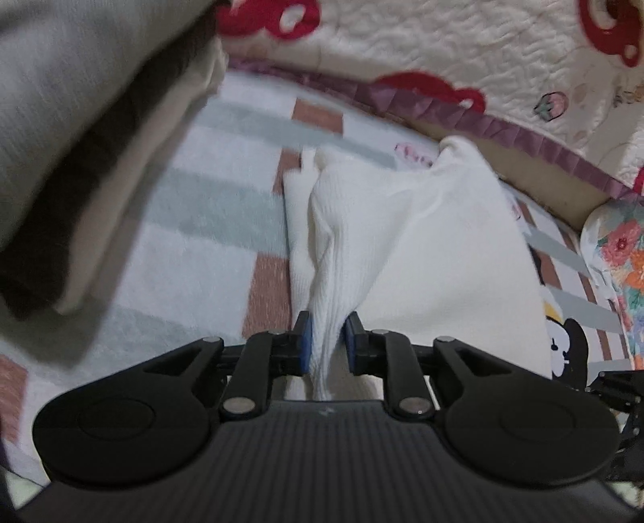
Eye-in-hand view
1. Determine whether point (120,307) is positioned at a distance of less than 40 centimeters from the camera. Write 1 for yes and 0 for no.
1
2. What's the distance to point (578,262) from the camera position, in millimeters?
501 millimeters.
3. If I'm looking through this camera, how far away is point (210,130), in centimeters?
27.6 centimeters.
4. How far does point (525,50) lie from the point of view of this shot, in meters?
0.318 meters.
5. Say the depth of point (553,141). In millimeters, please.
430 millimeters.
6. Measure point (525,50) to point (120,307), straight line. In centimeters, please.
59.2 centimeters.
